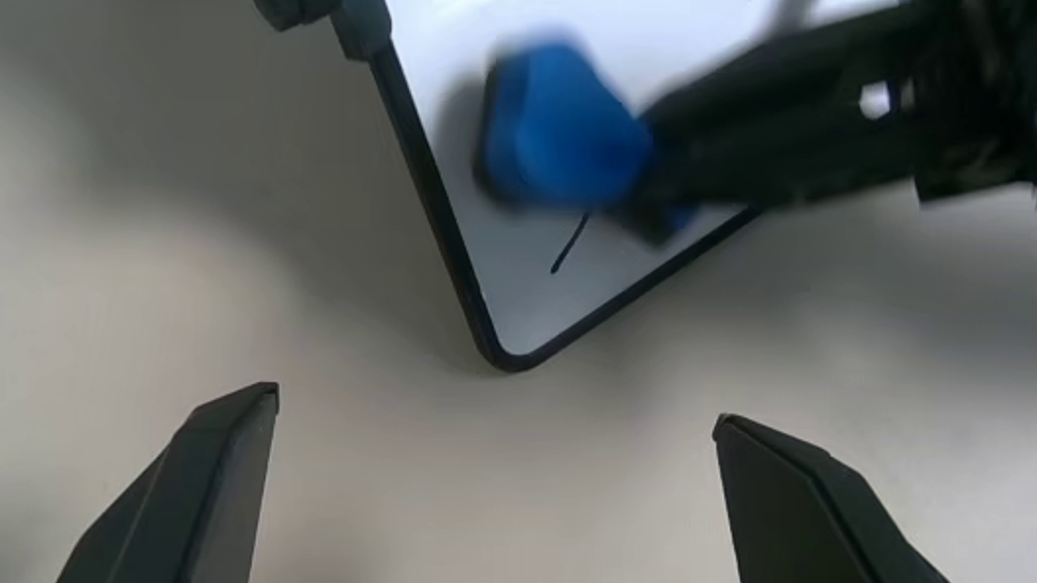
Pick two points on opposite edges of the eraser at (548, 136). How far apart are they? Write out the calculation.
Physical size ~ 3.8 cm
Edge pixels: (485, 190), (609, 87)
Size in the image = sqrt((609 - 485)**2 + (190 - 87)**2) = 161 px
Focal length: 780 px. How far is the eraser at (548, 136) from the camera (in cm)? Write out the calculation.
Distance = focal length * physical size / size in the image = 780 * 3.8 / 161 = 18.4 cm
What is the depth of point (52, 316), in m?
0.201
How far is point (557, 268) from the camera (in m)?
0.199
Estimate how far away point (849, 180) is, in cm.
18.2
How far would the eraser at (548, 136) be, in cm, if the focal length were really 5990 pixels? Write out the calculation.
Distance = focal length * physical size / size in the image = 5990 * 3.8 / 161 = 141.4 cm
